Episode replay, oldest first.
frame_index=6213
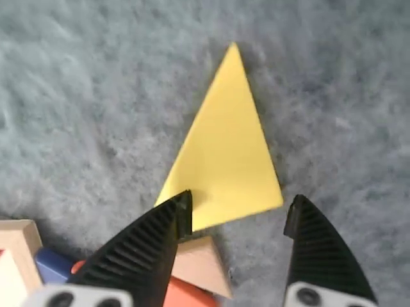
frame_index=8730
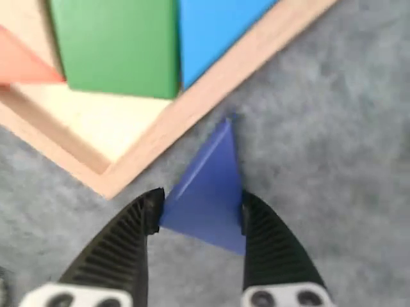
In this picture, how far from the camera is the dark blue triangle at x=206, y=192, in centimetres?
Estimated at 11 centimetres.
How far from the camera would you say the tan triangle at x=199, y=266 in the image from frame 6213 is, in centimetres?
I'd say 13 centimetres.
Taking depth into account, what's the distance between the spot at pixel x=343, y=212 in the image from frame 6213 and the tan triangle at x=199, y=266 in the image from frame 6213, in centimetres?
That's roughly 7 centimetres.
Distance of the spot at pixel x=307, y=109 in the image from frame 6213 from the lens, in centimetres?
11 centimetres.
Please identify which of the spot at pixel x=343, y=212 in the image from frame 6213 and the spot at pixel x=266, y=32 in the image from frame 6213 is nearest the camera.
That would be the spot at pixel x=266, y=32 in the image from frame 6213.
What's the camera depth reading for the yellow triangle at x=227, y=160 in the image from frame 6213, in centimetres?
It's about 12 centimetres away.
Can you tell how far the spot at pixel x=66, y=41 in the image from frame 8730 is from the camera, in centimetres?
I'd say 9 centimetres.
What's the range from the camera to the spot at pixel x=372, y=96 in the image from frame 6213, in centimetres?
Somewhere near 11 centimetres.
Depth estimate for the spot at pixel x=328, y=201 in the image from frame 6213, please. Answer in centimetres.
It's 13 centimetres away.
